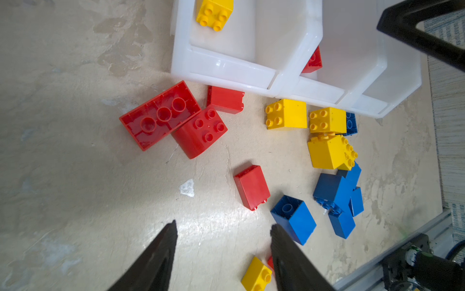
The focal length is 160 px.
If you stood in front of the camera facing into its lens, which hand would be on the side of the upturned red oblong brick @ [158, 116]: right or left?
Right.
To line up the gripper with the blue brick @ [293, 218], which way, right or left, should the blue brick @ [293, 218] be moved in the camera's view?
Left.
Would a gripper moving from the loose bricks to the upturned red oblong brick @ [158, 116] need to go leftward in the frame?
Yes.
In a left-right mirrored copy of the photo, which side of the blue brick @ [293, 218] is the studded red square brick @ [199, 130] on, left or right?
Right.
